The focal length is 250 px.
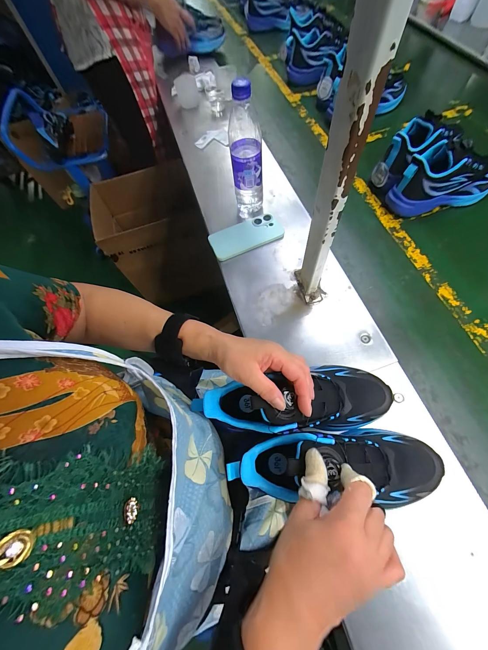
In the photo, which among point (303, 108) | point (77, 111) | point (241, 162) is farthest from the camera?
point (77, 111)

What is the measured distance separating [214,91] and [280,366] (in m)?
0.938

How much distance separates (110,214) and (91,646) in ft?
4.299

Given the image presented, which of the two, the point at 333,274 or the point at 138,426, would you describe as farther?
the point at 333,274

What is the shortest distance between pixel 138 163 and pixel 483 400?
1442mm

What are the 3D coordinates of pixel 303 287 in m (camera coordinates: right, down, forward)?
(0.120, -0.073, 0.482)

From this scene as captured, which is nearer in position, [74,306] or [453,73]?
[74,306]

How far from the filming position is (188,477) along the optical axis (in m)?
0.224

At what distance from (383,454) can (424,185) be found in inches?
20.91

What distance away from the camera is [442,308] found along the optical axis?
18.12 inches

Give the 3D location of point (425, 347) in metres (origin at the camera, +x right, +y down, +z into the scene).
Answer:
(0.332, 0.040, 0.438)

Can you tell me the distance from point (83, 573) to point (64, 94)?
187.0 centimetres

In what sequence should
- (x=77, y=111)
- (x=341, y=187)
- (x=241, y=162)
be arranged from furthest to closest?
(x=77, y=111) → (x=241, y=162) → (x=341, y=187)

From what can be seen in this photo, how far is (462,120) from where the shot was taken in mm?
675

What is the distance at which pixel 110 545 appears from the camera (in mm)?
132

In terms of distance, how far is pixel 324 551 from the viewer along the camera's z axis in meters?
0.188

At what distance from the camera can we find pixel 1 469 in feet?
0.379

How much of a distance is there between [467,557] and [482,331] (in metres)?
0.347

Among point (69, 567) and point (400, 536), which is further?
point (400, 536)

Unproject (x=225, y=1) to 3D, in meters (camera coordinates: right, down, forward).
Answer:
(-0.081, -1.465, 1.129)

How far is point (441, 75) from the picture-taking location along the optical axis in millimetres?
918

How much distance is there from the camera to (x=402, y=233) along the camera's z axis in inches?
21.25

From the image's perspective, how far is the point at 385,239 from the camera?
1.769 feet
